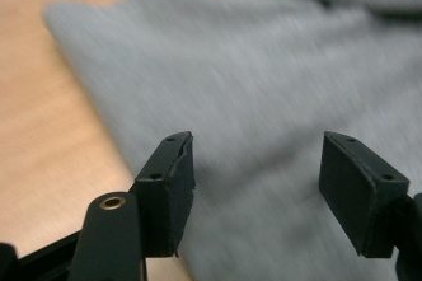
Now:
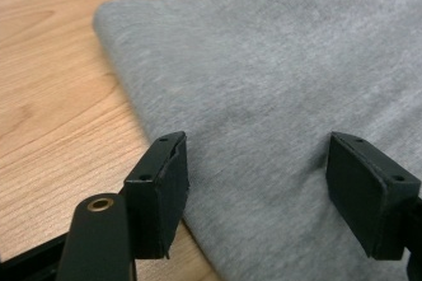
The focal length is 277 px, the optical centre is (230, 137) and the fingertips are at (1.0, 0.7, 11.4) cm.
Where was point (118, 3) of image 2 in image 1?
[62, 8]
